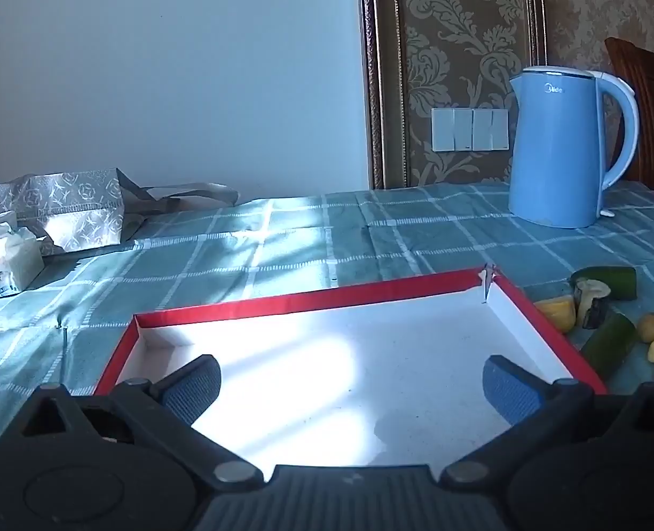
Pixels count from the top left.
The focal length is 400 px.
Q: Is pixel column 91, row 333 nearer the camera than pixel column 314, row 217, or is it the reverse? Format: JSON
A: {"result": "pixel column 91, row 333"}
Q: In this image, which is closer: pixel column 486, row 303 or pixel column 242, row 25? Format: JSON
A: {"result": "pixel column 486, row 303"}
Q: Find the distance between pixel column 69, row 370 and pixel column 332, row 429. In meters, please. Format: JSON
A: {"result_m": 0.246}
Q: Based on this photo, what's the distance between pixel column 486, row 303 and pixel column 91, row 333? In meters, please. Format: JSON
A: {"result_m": 0.386}
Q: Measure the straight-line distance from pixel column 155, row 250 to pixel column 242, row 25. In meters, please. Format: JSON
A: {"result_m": 0.483}
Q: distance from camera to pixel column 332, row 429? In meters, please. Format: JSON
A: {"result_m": 0.234}
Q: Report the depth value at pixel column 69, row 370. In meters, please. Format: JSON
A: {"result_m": 0.298}
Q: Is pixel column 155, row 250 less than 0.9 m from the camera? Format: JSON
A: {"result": true}
